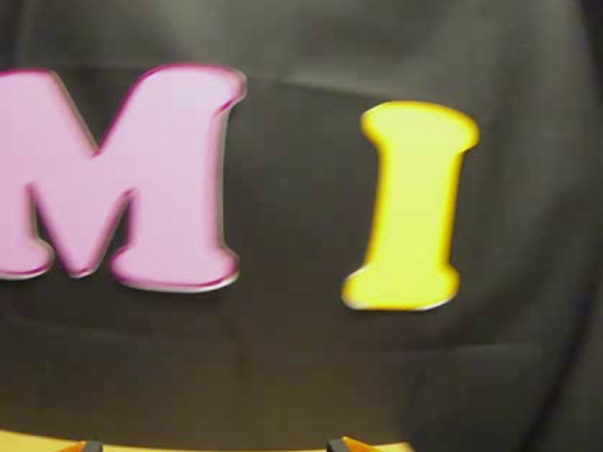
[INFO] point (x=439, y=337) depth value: 0.66 metres.
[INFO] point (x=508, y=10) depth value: 0.67 metres.
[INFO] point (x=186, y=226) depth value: 0.55 metres.
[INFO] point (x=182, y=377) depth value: 0.59 metres.
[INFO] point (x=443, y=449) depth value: 0.70 metres.
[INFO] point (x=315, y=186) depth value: 0.58 metres.
